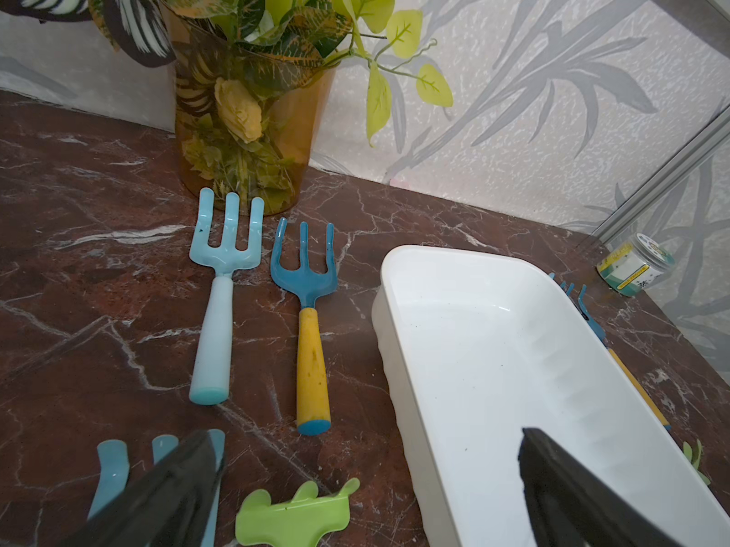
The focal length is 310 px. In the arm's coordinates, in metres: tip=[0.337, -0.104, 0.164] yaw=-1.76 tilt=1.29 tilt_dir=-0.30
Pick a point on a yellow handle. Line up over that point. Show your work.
Yellow handle: at (314, 413)
Spot straight below the gripper: (282, 529)
Offset right in the picture ≈ 0.009 m
Offset up in the picture ≈ 0.062 m
Picture right, in the arm's axes = (cos(yaw), sin(yaw)) = (cos(-1.76), sin(-1.76)) = (-0.188, -0.982)
Picture up, in the arm's axes = (-sin(yaw), cos(yaw)) = (0.982, -0.188)
Move = offset right × picture right + offset up × picture up = 0.009 × (-0.188, -0.982) + 0.062 × (0.982, -0.188) = (0.059, -0.020) m
New position = tip + move = (0.337, -0.104) + (0.059, -0.020) = (0.396, -0.124) m
Distance to move = √(0.059² + (-0.020)²) = 0.062 m
Lined up before moving (within 0.02 m)? 0.062 ≥ 0.02, so no
